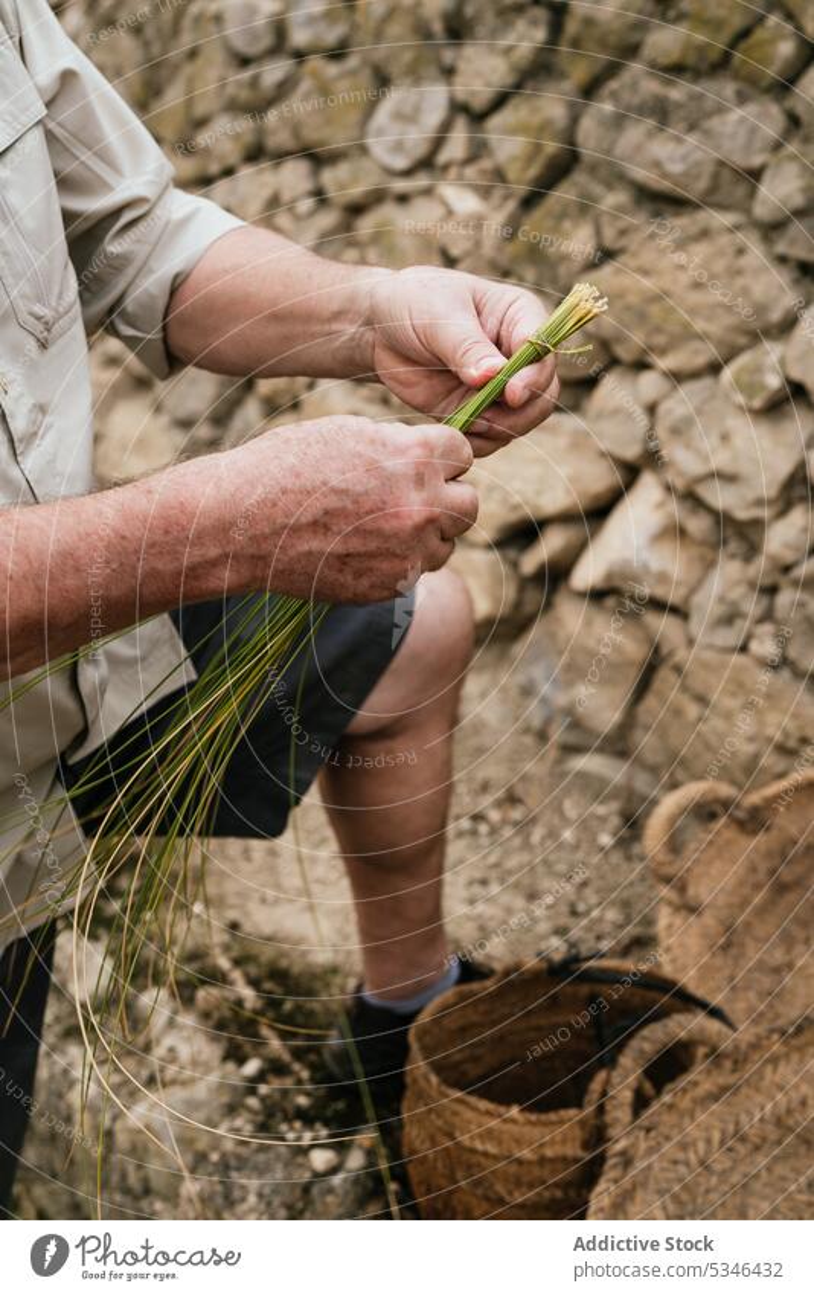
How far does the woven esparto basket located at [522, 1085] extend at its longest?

1.1ft

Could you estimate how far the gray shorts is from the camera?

6.3ft

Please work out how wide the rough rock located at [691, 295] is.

0.9ft

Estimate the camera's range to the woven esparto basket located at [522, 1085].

7.0ft

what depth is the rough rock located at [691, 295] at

8.1ft

